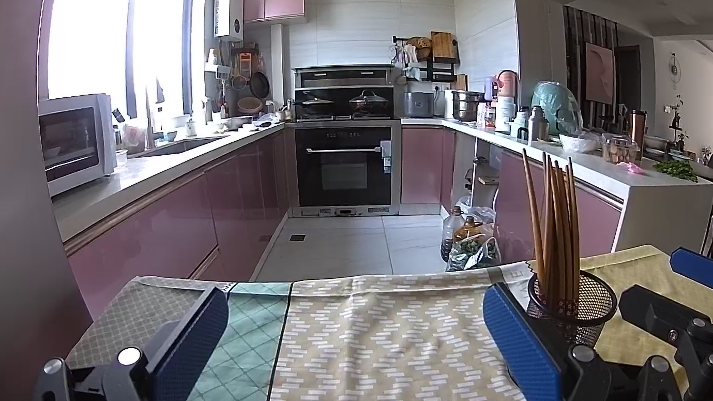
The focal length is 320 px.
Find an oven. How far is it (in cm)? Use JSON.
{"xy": [348, 163], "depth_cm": 246.3}
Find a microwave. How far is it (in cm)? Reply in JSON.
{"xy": [89, 125], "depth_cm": 62.7}
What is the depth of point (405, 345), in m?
0.30
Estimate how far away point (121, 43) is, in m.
1.22
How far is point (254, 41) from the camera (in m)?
2.60
